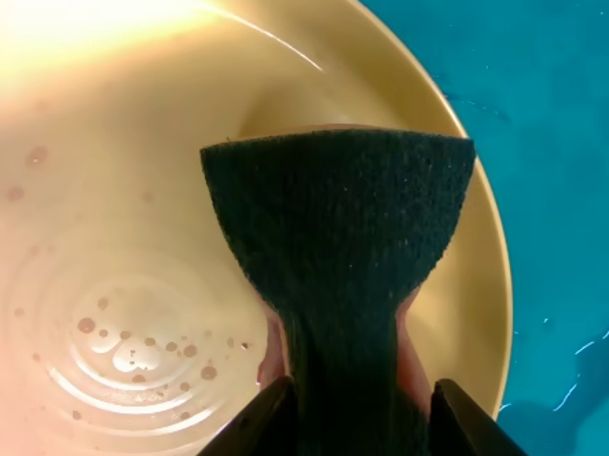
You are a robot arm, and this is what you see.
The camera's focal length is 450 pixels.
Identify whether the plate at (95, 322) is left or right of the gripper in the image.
left
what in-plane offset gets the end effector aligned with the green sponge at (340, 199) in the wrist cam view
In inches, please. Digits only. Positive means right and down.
-0.1, -1.9
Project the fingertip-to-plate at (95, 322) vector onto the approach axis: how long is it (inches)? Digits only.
0.9
